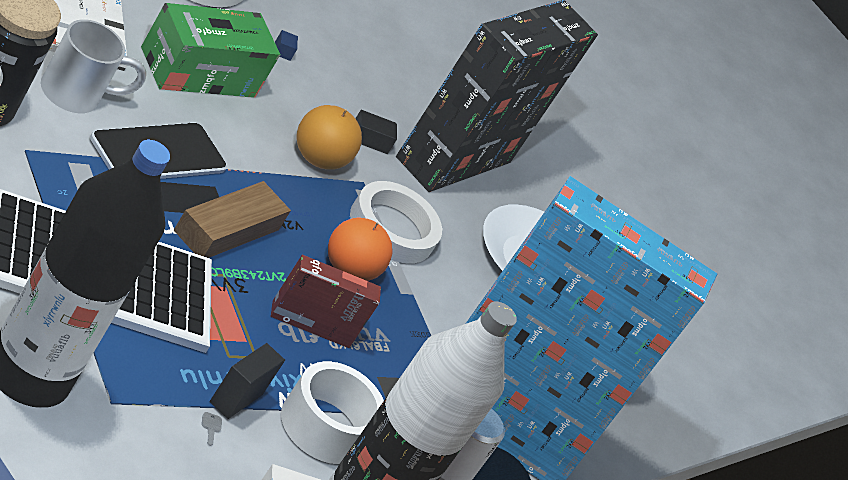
<question>is the key seen at column 211, row 425 closer than 1m to the camera
Reply YES or NO.</question>
<answer>NO</answer>
<question>Can you tell if the block seen at column 232, row 220 is more than 2m away from the camera? Reply YES or NO.</question>
<answer>YES</answer>
<question>How far from the camera would you say the point at column 613, row 289 is? Round it.</question>
<answer>2.7m</answer>
<question>Camera-to-box seen at column 585, row 324 range? Round it.</question>
<answer>2.7m</answer>
